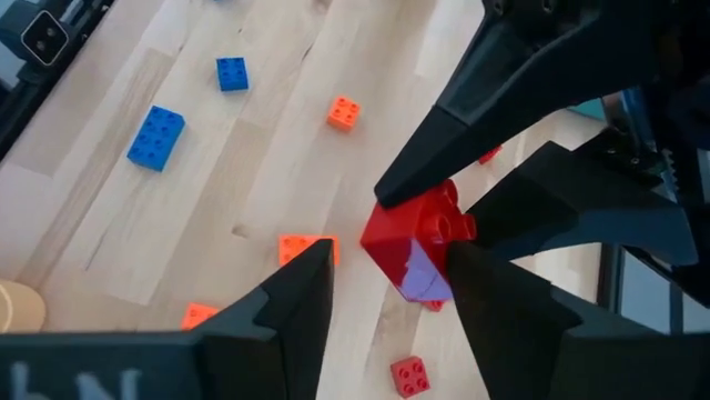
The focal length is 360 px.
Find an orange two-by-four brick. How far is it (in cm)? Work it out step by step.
Location: (344, 112)
Edge pixels: (336, 128), (350, 100)
Apparent size = sqrt((350 - 336)^2 + (128 - 100)^2) = 31 px
Actual size ≈ 4.0 cm
Distance = focal length * actual size / apparent size = 360 * 4.0 / 31 = 46.5 cm
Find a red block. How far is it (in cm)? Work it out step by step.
Location: (407, 370)
Edge pixels: (395, 382), (425, 371)
Apparent size = sqrt((425 - 395)^2 + (382 - 371)^2) = 32 px
Actual size ≈ 3.5 cm
Distance = focal length * actual size / apparent size = 360 * 3.5 / 32 = 39.4 cm
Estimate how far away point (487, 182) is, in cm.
49.2
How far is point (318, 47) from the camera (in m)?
0.48
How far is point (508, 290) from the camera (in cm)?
7.3
